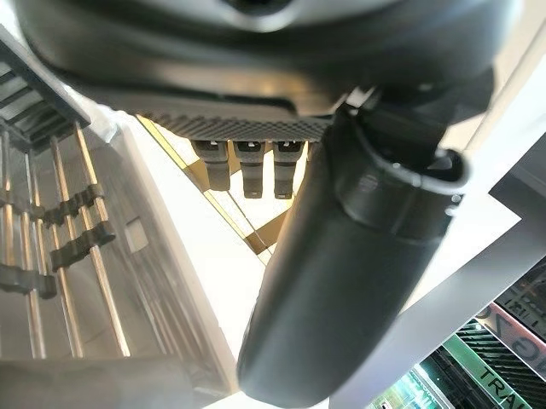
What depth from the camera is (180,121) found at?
7.5 cm

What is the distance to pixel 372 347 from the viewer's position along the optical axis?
71 millimetres

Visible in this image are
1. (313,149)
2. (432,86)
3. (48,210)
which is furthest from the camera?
(48,210)

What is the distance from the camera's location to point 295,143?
114mm

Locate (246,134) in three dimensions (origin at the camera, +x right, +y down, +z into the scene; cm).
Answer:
(-1.2, -2.7, 8.3)

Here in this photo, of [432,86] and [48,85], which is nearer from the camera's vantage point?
[432,86]

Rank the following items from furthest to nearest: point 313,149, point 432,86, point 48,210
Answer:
point 48,210
point 313,149
point 432,86

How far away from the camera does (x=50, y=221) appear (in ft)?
0.853

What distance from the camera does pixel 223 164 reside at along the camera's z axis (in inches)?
5.35

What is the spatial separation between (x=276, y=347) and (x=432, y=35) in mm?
79

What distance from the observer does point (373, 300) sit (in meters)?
0.062

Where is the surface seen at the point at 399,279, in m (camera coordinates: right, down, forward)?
(0.026, 0.014, 0.059)

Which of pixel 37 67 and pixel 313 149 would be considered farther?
pixel 37 67

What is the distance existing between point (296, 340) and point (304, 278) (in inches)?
0.86

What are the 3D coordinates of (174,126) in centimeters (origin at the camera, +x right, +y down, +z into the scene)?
(-3.3, -2.7, 7.8)

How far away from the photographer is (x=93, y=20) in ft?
0.128

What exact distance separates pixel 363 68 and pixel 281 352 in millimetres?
74

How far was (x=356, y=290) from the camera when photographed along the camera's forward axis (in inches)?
2.41

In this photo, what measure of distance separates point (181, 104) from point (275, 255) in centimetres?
4.2

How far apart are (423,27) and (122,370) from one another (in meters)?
0.157

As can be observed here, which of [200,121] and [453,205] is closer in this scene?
[453,205]

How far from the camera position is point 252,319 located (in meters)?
0.081

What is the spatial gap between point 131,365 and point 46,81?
0.363 meters
